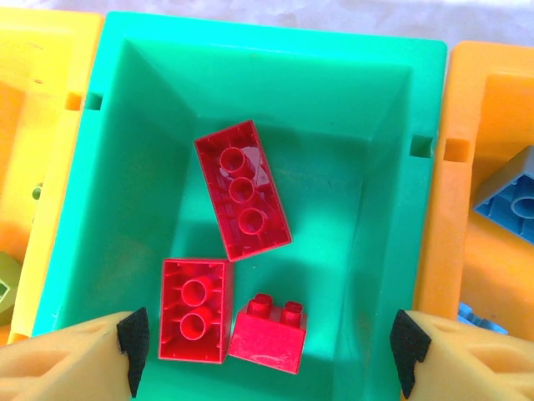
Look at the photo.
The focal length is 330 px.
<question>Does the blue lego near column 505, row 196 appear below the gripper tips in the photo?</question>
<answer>No.</answer>
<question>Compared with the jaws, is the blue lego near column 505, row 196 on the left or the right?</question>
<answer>The blue lego near column 505, row 196? right.</answer>
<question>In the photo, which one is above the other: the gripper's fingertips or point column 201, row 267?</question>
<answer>Point column 201, row 267 appears above the gripper's fingertips in the photo.</answer>
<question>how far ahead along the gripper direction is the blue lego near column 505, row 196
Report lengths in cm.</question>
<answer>Around 7.6 cm to go.</answer>
